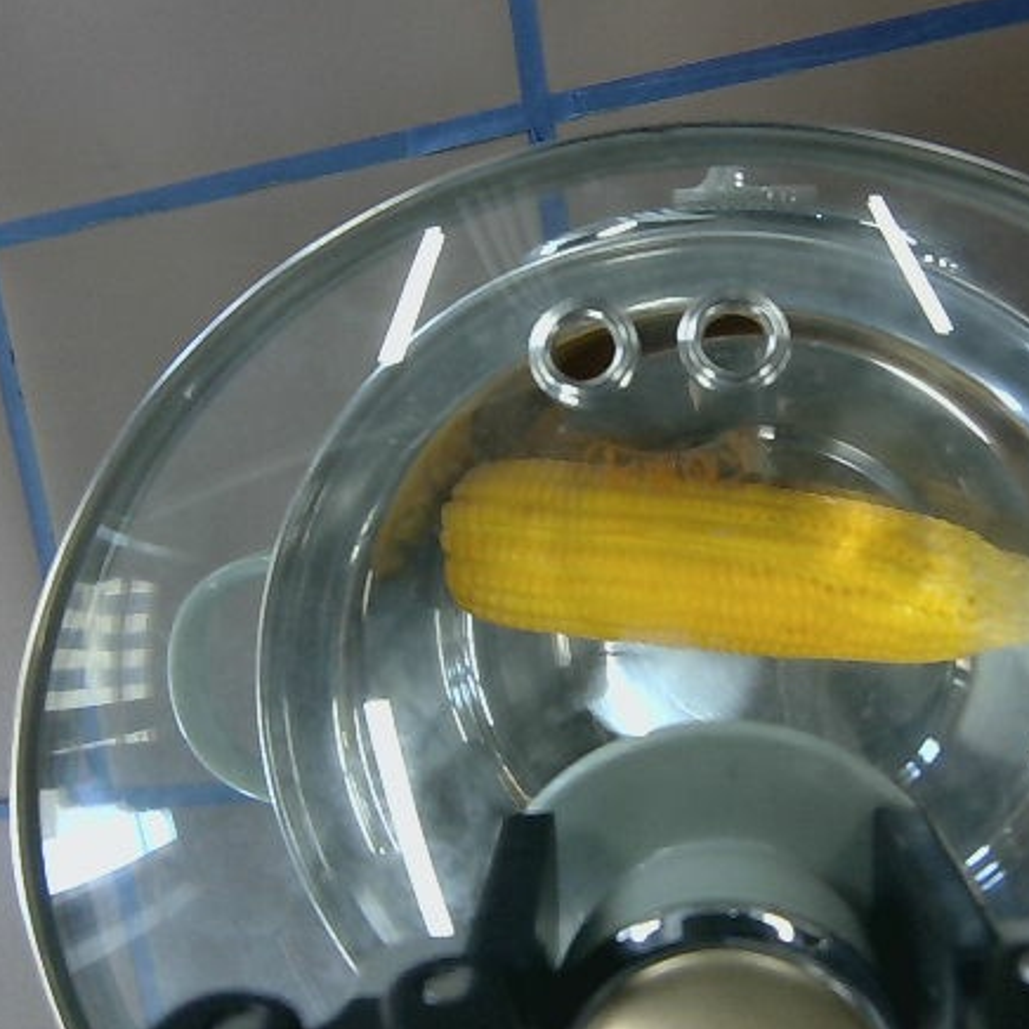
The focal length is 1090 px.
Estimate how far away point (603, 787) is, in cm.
16.1
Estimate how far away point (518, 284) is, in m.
0.227
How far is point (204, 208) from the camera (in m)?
0.426
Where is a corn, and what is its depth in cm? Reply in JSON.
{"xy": [607, 551], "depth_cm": 26.4}
